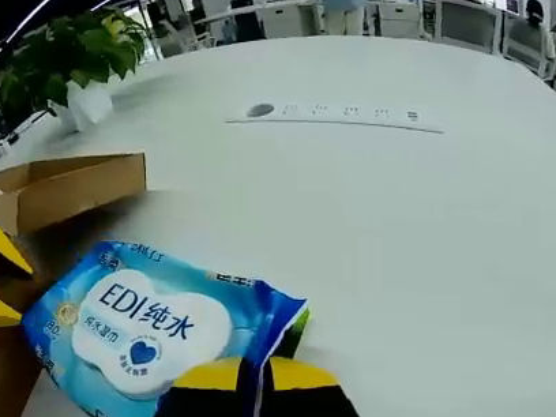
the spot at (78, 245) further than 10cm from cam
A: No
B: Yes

B

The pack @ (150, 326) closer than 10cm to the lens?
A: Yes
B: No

B

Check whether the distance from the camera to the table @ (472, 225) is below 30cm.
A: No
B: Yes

B

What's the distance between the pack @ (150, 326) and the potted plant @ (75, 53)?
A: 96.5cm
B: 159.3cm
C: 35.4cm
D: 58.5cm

D

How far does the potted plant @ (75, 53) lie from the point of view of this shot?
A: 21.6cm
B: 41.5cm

B

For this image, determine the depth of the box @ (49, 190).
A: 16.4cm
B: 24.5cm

A

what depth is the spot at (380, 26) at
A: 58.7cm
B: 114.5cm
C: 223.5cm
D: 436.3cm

C

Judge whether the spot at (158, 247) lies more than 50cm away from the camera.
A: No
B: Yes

A

